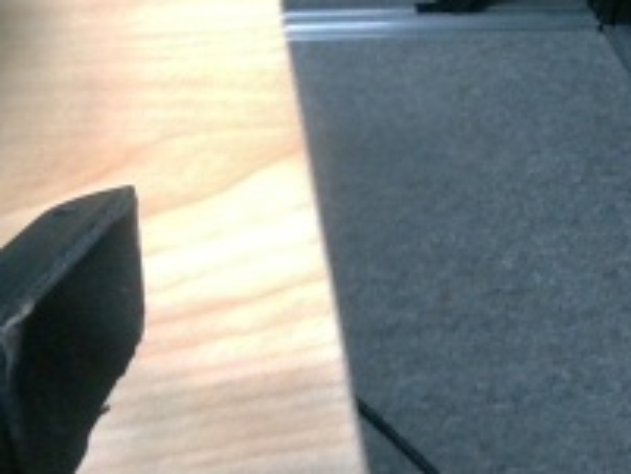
**What's the depth of the spot at pixel column 202, row 32 in this frame? Use inches. Tell me briefly.**
Somewhere near 8.0 inches.

**Nearer to camera: the spot at pixel column 519, row 61, or the spot at pixel column 54, row 117? Answer in a sentence.**
I'd say the spot at pixel column 54, row 117.

**Camera-wise, the spot at pixel column 525, row 136 or the spot at pixel column 393, row 472, which is closer? Answer in a sentence.**
Pretty sure it's the spot at pixel column 393, row 472.

**Determine whether the spot at pixel column 393, row 48 is located at a distance greater than 71 inches from the camera. (Y/N)**
N

**How far off is the spot at pixel column 1, row 434 from whoever took this picture? Use inches. Answer in a sentence.**
Its depth is about 2.6 inches.

**What distance separates the spot at pixel column 54, row 117 from the spot at pixel column 525, row 136? Use inches. Tell me briefly.**
About 38.6 inches apart.

**Tell me the distance between the spot at pixel column 202, row 32 and the spot at pixel column 519, row 61. Use inches. Answer in a sentence.**
That's roughly 43.0 inches.

